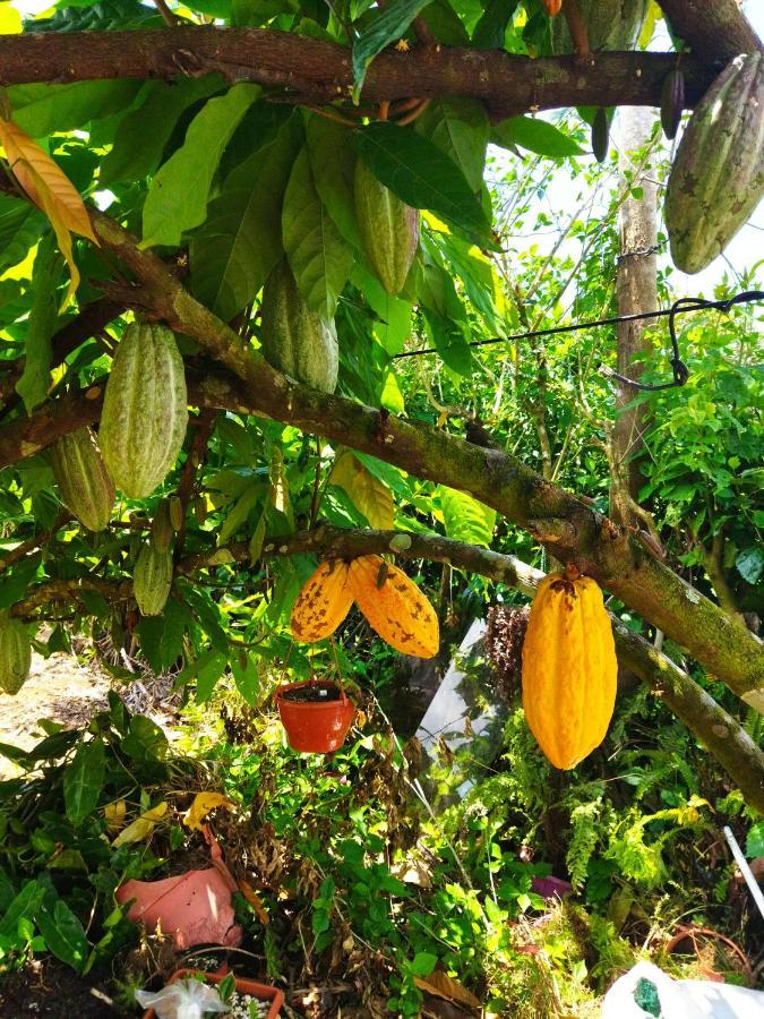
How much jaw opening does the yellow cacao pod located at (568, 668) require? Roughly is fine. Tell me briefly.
Somewhere near 0.1 metres.
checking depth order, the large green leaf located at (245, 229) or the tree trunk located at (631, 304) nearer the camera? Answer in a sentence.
Pretty sure it's the large green leaf.
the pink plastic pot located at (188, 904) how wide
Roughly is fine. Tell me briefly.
roughly 0.2 metres
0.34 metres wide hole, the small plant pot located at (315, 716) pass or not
yes
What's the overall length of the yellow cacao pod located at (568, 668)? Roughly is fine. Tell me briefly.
Around 0.2 metres long.
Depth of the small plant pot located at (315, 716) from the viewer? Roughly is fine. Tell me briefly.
Maybe 1.8 metres.
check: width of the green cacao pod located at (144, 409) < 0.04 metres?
no
